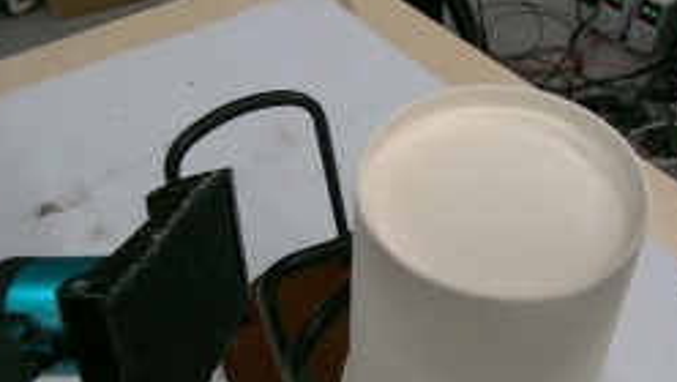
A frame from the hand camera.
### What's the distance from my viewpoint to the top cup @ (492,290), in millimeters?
101 millimeters

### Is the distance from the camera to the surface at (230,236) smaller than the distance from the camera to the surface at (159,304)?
no

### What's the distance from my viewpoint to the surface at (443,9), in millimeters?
1450 millimeters

